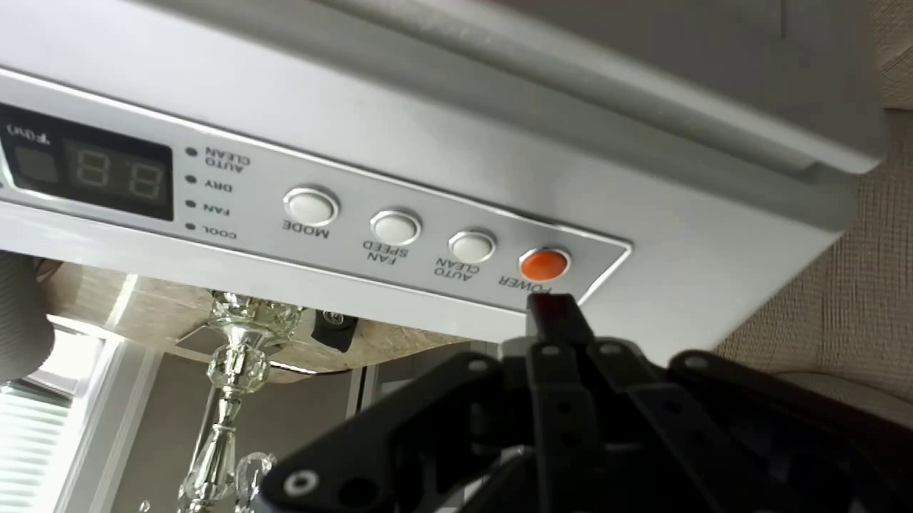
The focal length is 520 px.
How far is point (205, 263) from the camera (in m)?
0.171
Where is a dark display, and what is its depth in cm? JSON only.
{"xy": [88, 167], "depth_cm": 13.9}
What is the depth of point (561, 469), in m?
0.080
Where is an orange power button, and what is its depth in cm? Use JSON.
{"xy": [545, 264], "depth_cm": 17.5}
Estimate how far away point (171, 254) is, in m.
0.167
